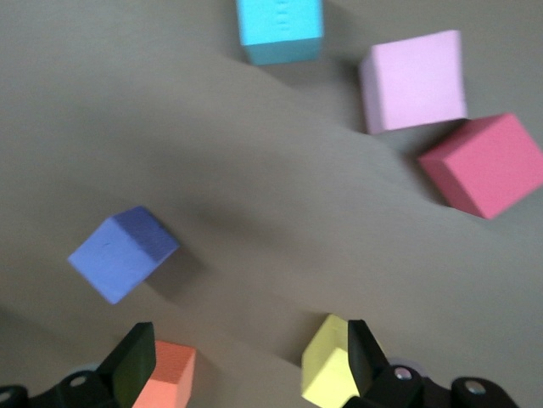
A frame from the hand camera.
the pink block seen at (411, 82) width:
3.1 in.
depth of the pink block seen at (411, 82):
9.6 in.
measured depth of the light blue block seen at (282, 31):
9.6 in.
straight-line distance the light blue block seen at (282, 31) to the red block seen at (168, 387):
12.6 in.
